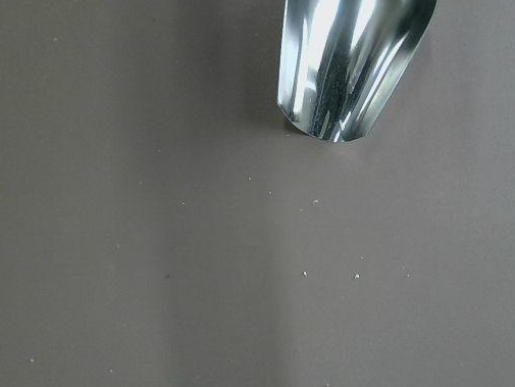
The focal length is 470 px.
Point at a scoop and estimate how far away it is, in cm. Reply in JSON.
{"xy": [358, 15], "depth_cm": 31.8}
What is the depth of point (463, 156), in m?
0.34
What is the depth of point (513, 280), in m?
0.35
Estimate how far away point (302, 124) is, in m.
0.34
